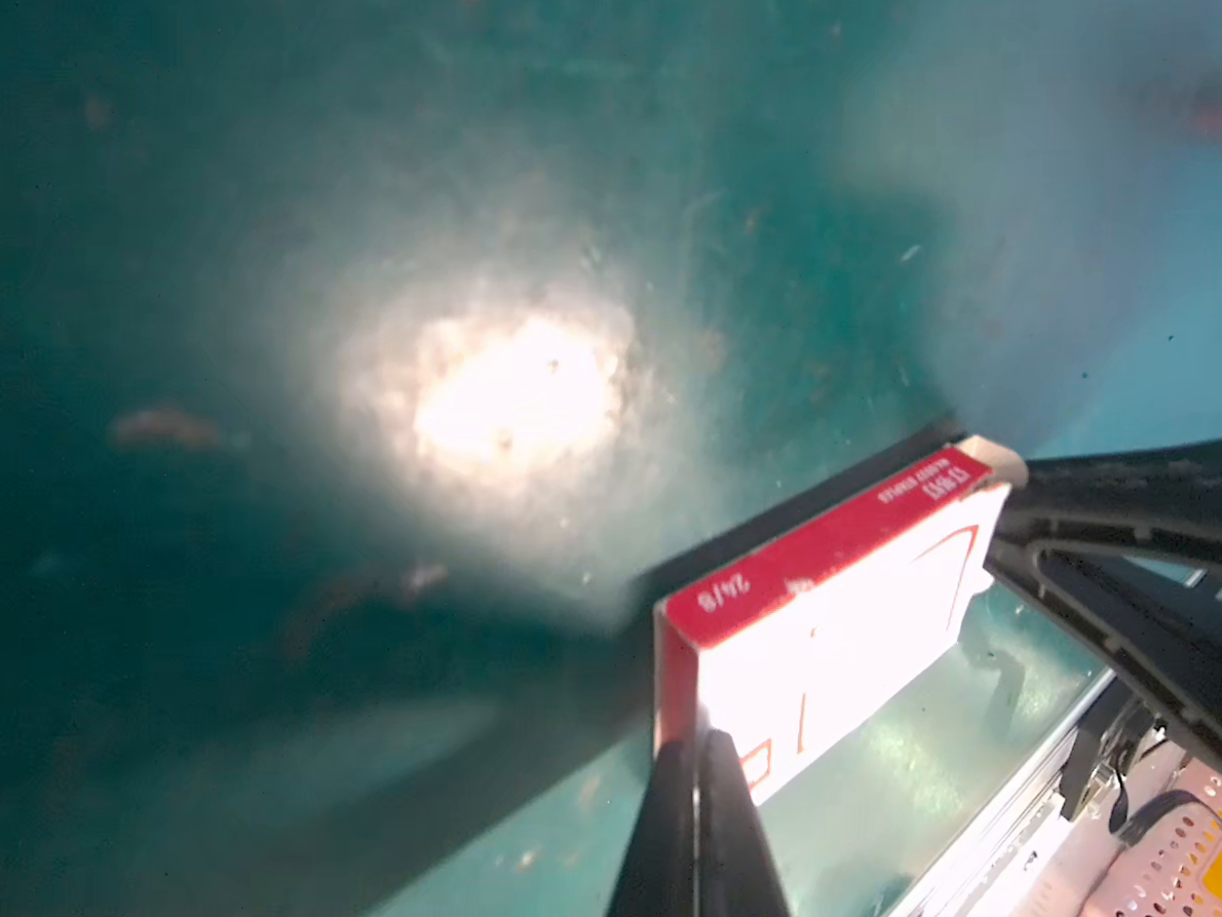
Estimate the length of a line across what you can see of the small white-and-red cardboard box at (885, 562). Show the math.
Actual span ≈ 8.1 cm
Edges: (656, 745), (1017, 458)
Span in the image = sqrt((1017 - 656)^2 + (745 - 458)^2) = 461 px
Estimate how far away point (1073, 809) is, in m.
0.325
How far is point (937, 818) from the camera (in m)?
0.219
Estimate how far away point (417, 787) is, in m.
0.078
